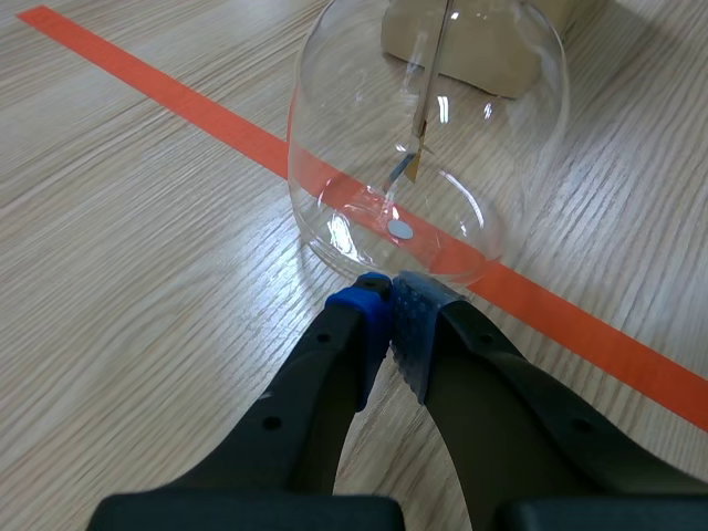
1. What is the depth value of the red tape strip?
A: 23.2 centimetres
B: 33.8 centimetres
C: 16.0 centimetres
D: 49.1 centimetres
C
